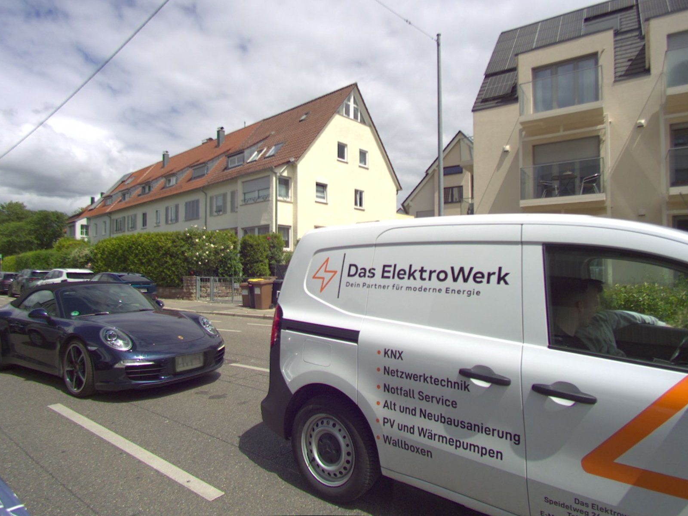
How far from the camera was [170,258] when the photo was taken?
20.3 meters

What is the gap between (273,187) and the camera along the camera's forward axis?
2506 centimetres

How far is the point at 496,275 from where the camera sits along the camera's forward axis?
2.27 metres

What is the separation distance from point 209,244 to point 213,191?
13153mm

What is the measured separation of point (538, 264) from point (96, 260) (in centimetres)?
2814

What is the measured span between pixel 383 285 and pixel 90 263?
28.1 m

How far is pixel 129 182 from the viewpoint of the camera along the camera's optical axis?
2032 inches

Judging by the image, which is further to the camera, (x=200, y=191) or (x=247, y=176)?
(x=200, y=191)

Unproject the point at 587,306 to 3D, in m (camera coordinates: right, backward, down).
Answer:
(1.20, -2.19, 0.23)

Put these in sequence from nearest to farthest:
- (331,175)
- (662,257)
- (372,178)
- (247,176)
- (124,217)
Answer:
(662,257)
(247,176)
(331,175)
(372,178)
(124,217)

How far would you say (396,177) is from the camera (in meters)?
33.6

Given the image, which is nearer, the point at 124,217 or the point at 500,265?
the point at 500,265

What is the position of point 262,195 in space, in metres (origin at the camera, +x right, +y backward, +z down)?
(-5.01, -26.03, -3.73)

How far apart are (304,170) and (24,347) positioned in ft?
71.0

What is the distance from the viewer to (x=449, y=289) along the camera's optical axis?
7.86 ft

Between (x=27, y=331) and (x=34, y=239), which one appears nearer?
(x=27, y=331)

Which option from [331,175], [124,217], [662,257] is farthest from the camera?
[124,217]

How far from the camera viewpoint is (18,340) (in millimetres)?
5631

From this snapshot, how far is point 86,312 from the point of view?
6.50 m

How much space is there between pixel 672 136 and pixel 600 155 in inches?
75.1

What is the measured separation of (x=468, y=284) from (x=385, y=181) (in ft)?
102

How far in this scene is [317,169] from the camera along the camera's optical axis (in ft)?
89.4

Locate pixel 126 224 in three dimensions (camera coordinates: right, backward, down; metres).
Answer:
(-22.40, -42.86, -3.35)
